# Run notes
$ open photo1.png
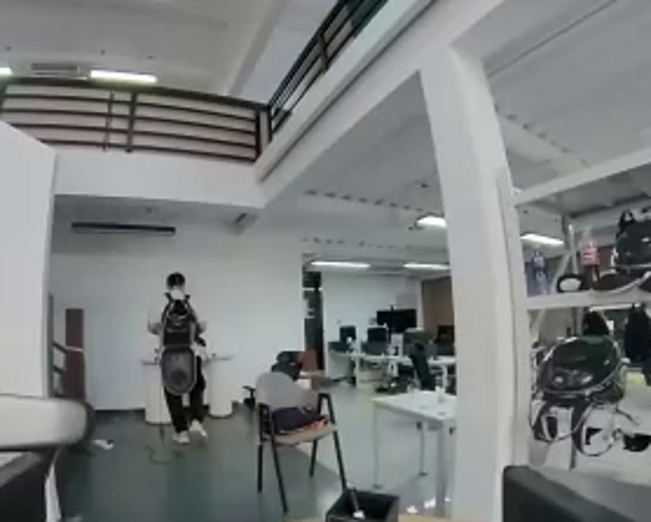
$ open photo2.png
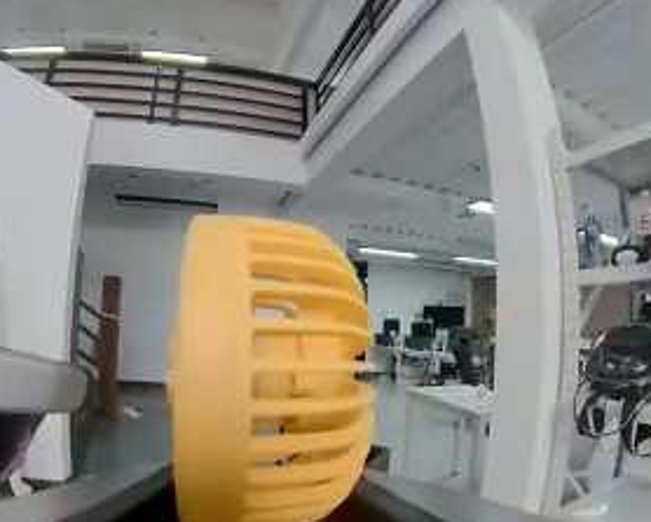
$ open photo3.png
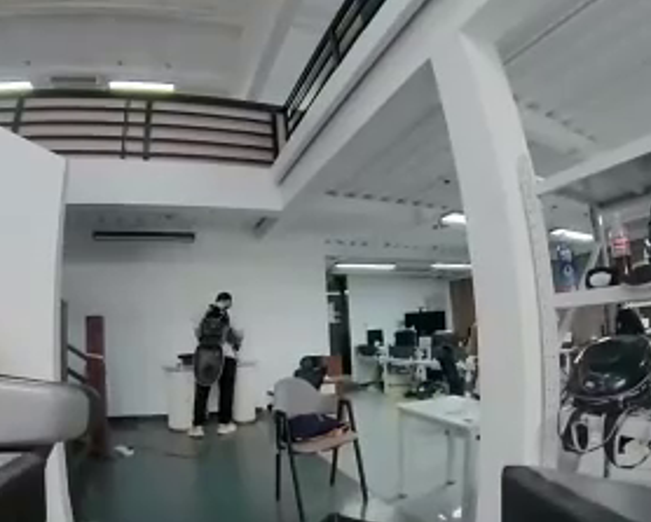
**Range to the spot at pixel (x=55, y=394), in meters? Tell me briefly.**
Approximately 0.12 metres.

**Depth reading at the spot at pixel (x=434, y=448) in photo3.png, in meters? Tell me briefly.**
Depth: 3.43 metres.

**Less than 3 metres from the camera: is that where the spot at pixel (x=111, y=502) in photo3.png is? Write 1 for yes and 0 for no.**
1

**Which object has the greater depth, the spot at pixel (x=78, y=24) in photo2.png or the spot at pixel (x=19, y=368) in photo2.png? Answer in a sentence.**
The spot at pixel (x=78, y=24) in photo2.png is further.

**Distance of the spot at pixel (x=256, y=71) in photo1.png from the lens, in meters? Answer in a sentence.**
That's 5.98 metres.

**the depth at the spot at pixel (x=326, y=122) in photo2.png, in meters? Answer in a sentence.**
That's 3.03 metres.

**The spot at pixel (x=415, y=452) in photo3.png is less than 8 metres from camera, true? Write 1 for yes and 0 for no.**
1

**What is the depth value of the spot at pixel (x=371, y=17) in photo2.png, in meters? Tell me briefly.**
Approximately 2.83 metres.

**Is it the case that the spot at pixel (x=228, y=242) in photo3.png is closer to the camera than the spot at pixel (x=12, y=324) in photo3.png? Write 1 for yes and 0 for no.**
0

